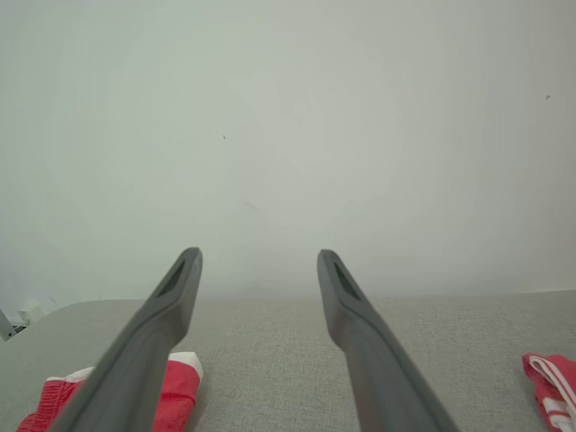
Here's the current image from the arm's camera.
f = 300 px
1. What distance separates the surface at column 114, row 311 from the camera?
50.4 cm
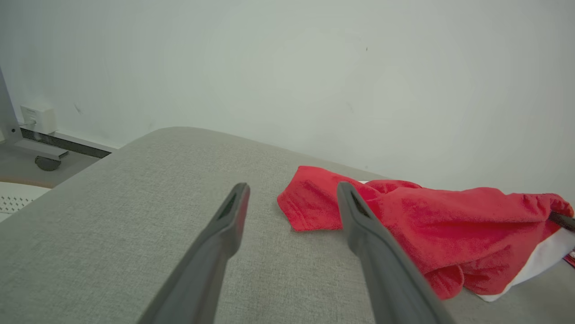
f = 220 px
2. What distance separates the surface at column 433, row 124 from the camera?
65.4 cm
